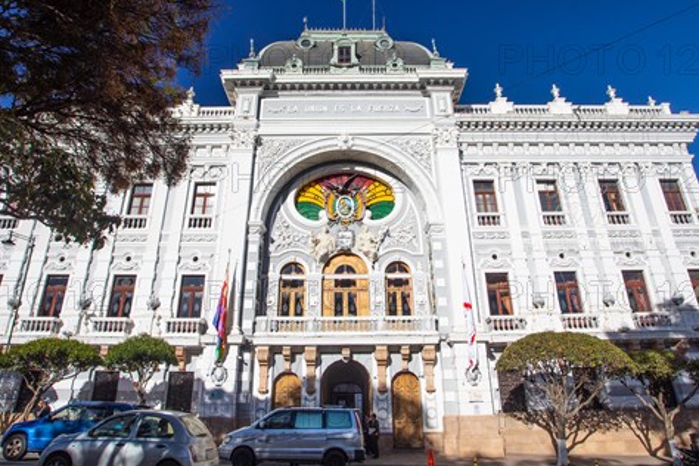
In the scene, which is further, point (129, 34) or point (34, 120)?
point (34, 120)

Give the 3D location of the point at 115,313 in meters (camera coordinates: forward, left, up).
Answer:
(19.28, 10.02, -3.43)

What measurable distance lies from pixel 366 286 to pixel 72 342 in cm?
1148

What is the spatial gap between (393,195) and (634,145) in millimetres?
12198

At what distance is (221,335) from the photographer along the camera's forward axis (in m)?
16.8

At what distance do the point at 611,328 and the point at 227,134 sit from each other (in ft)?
63.3

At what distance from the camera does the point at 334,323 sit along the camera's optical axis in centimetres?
1887

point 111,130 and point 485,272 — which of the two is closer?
point 111,130

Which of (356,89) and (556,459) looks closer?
(556,459)

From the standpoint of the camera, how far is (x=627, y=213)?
20.9 meters

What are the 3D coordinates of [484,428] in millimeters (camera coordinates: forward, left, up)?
(16881, -4998, -7229)

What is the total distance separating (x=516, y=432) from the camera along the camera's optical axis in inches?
668

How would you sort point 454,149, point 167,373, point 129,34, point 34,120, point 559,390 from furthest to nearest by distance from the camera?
point 454,149
point 167,373
point 559,390
point 34,120
point 129,34

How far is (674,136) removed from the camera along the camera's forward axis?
22.1 metres

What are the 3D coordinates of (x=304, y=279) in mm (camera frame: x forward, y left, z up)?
(20434, 2052, -2095)

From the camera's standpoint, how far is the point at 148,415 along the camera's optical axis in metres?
9.03

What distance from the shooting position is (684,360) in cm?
1597

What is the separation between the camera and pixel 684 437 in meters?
17.4

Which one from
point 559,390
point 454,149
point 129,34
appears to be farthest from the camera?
point 454,149

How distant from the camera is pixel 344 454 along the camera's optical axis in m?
12.5

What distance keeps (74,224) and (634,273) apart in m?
21.5

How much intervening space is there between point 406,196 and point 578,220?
8002mm

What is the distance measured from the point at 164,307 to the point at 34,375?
17.7ft
